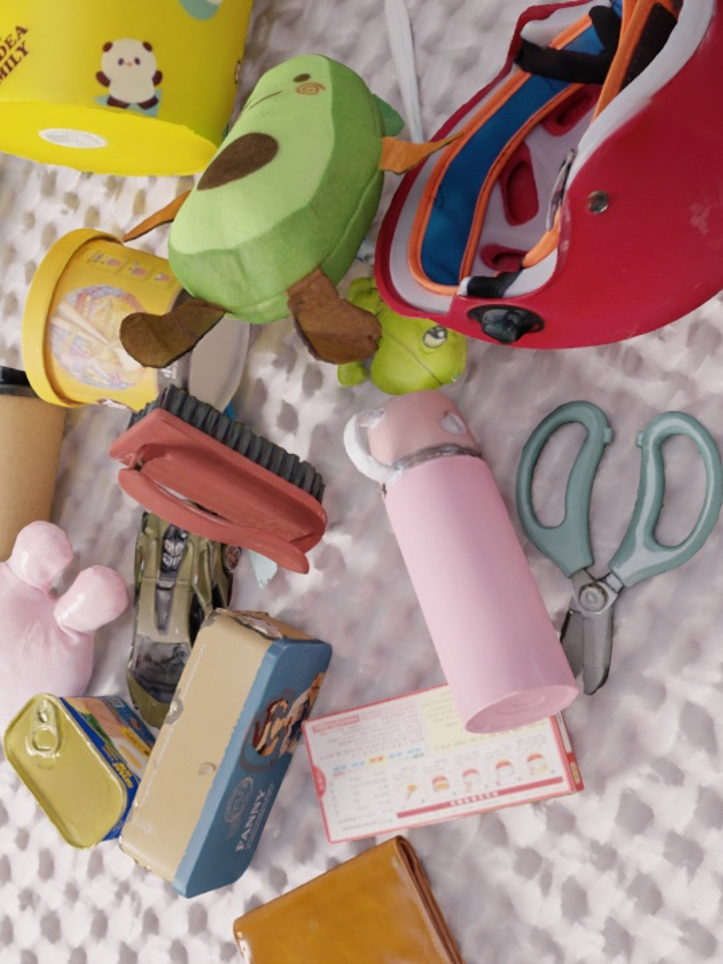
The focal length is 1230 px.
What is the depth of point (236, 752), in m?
0.74
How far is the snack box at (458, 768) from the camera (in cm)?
73.1
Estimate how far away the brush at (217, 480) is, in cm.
76.3
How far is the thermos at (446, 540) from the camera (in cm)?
70.0
